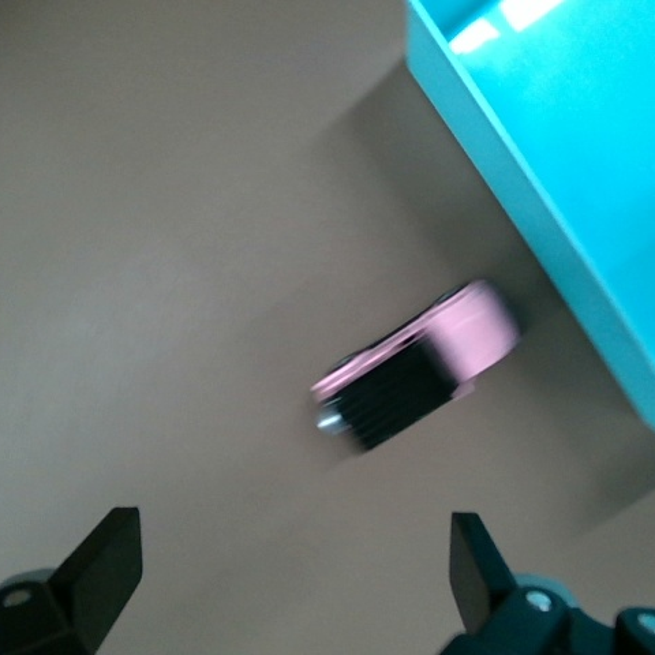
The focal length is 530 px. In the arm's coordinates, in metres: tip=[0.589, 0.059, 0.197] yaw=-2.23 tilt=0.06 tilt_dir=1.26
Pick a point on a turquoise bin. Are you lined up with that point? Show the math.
Turquoise bin: at (609, 116)
Going straight down, the gripper lands at: (331, 378)
Offset right in the image ≈ 0.179 m
Offset up in the image ≈ 0.170 m
Image right, in the arm's axes = (cos(yaw), sin(yaw)) = (cos(-2.23), sin(-2.23)) = (-0.612, -0.790)
Image up, in the arm's axes = (-sin(yaw), cos(yaw)) = (0.790, -0.612)
Move = offset right × image right + offset up × image up = 0.179 × (-0.612, -0.790) + 0.170 × (0.790, -0.612) = (0.025, -0.245) m
Goal = tip + move = (0.589, 0.059) + (0.025, -0.245) = (0.614, -0.186) m
Length of the move = √(0.025² + (-0.245)²) = 0.246 m
Lined up (within 0.02 m)? 0.246 ≥ 0.02, so no
